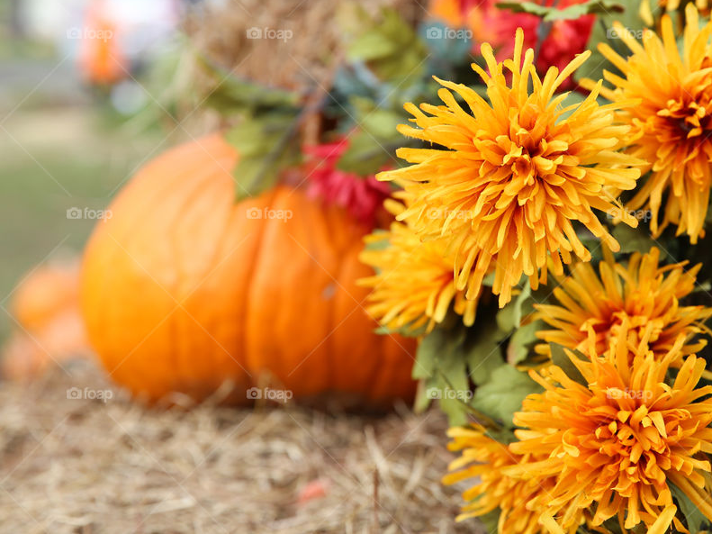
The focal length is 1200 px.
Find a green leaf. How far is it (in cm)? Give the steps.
Pixel: (562, 12)
Edge pixels: (496, 5), (623, 9)
Apparent size = sqrt((623 - 496)^2 + (9 - 5)^2) = 127 px
Real size: about 6.9 cm
Distance = focal length * real size / apparent size = 1200 * 6.9 / 127 = 65.2 cm
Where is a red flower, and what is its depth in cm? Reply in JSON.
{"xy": [558, 32], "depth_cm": 72.0}
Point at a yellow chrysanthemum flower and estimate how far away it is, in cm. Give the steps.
Pixel: (513, 173)
Edge pixels: (421, 238), (597, 95)
Apparent size = sqrt((597 - 421)^2 + (238 - 95)^2) = 227 px
Real size: about 10.6 cm
Distance = focal length * real size / apparent size = 1200 * 10.6 / 227 = 56.0 cm
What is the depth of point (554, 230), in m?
0.56
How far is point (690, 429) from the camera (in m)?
0.57
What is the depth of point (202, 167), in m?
0.94
